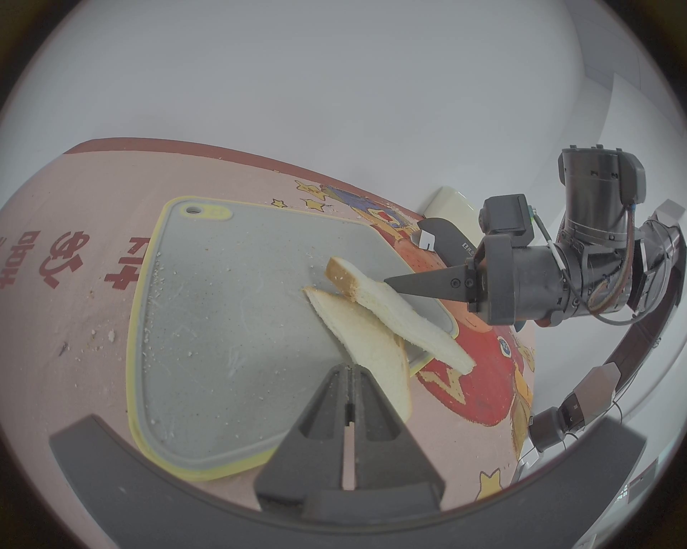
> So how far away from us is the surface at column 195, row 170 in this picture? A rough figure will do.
19 cm
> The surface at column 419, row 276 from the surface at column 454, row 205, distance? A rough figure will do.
59 cm
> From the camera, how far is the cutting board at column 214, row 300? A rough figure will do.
9 cm
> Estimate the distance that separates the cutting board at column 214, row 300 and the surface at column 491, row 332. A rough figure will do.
33 cm
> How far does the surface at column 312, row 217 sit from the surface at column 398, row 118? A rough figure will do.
44 cm
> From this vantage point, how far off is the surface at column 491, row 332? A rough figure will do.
23 cm
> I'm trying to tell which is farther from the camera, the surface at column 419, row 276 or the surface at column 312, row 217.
The surface at column 312, row 217
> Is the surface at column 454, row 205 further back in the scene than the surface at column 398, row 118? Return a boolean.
True
